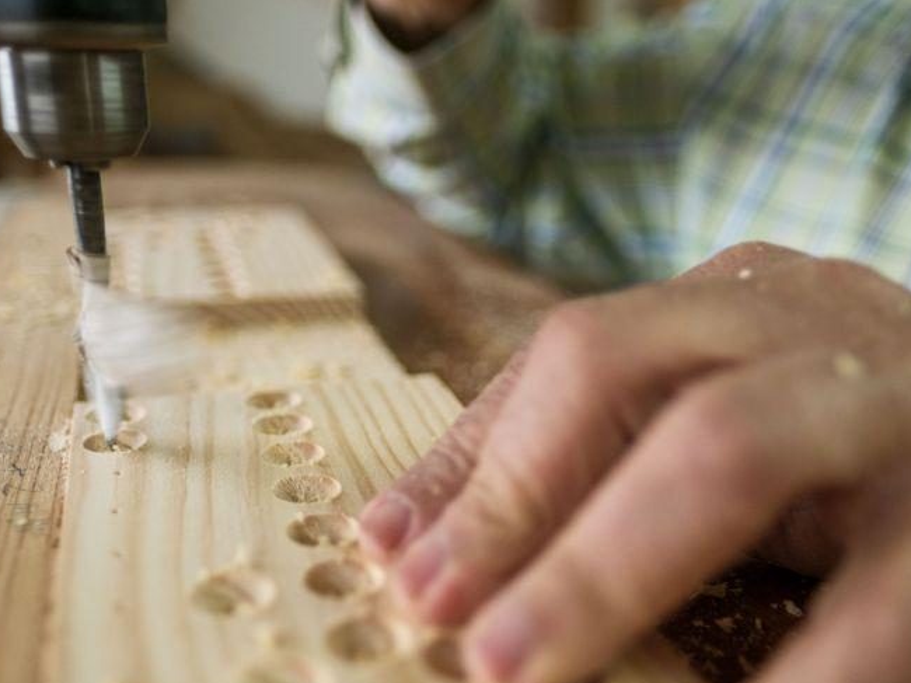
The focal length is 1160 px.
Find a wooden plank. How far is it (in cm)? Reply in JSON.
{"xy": [229, 257], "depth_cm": 50.6}
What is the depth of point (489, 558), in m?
0.217
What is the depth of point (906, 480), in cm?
19.6
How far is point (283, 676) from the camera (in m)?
0.209
